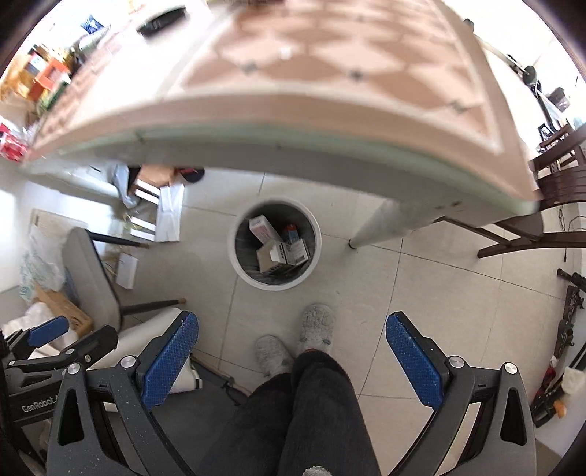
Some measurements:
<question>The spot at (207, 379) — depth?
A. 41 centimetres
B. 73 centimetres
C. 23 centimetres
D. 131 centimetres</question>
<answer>B</answer>
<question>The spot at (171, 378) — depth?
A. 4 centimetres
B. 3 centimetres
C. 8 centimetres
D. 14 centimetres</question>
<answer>C</answer>
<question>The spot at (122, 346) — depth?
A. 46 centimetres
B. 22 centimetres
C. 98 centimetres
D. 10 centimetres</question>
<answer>A</answer>
